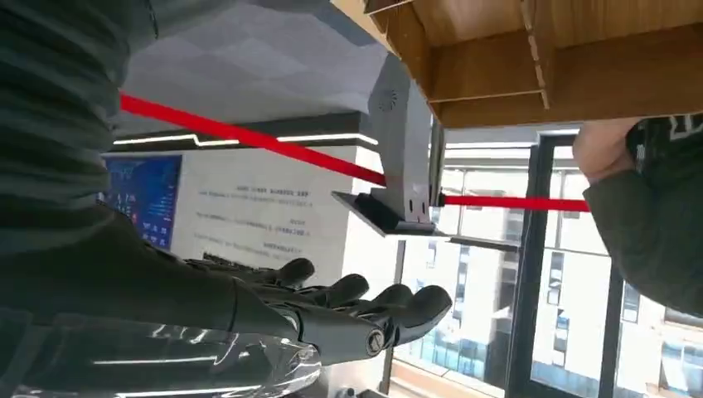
Query: Checking: how far is pixel x=678, y=30 from my camera right now in meters?
Result: roughly 0.243 m
Query: how far is it pixel x=657, y=98 to pixel x=678, y=30
Measure in meters.
Result: roughly 0.049 m
Query: distance camera pixel x=668, y=101
Measure in meters.
Result: roughly 0.237 m
Query: Say the depth of pixel x=657, y=98. Measure in meters.
Result: roughly 0.241 m
Query: 0.59 m — is pixel x=638, y=30 closer than that to the camera?
Result: yes
